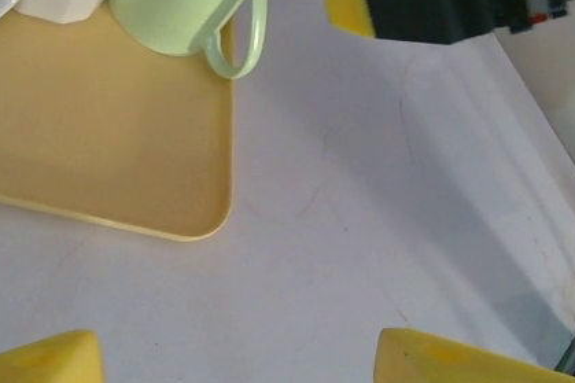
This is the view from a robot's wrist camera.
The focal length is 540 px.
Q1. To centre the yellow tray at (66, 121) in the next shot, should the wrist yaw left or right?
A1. left

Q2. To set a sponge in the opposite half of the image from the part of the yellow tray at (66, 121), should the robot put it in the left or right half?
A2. right

